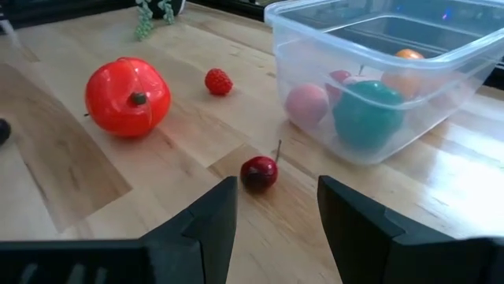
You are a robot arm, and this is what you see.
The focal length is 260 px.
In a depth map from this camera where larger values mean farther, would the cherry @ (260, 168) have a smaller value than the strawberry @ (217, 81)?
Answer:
yes
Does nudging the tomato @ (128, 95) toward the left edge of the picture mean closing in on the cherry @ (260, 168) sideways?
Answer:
no
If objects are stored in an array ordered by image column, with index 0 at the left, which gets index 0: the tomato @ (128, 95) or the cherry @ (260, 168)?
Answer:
the tomato
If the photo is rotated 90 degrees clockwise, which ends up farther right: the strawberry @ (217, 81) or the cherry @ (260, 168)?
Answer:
the strawberry
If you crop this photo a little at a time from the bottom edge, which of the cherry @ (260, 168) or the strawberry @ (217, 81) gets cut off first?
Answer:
the cherry
